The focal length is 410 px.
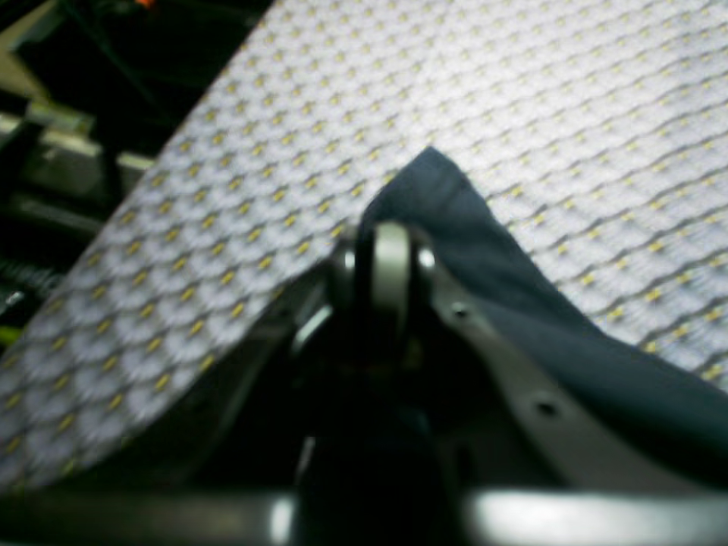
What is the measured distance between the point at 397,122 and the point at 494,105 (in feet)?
0.281

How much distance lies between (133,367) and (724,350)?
0.362 meters

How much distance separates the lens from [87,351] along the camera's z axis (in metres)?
0.269

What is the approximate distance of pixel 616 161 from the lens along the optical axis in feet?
1.036

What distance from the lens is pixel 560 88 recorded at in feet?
1.184

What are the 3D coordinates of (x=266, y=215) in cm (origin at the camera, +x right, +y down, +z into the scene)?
(-7.4, -4.3, 31.4)

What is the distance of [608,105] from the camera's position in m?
0.346

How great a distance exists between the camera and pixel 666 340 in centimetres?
24.5

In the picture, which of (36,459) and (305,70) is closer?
(36,459)

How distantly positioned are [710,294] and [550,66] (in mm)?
242

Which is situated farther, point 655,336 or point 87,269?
point 87,269

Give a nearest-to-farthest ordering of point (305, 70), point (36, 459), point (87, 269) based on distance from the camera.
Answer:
point (36, 459), point (87, 269), point (305, 70)

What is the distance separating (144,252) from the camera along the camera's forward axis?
304 mm

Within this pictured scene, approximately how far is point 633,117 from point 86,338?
17.61 inches

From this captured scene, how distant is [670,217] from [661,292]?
0.210 ft

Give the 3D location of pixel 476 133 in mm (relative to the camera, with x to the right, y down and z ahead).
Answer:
(94, -116, 341)

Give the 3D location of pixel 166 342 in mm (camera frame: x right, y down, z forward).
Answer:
(-128, 45, 268)

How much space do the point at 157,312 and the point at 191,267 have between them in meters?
0.038

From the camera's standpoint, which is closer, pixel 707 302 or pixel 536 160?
pixel 707 302

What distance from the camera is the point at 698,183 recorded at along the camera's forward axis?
0.300 metres

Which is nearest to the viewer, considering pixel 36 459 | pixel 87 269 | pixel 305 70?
pixel 36 459

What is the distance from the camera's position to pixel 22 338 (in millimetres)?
276

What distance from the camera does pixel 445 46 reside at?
40.1 cm
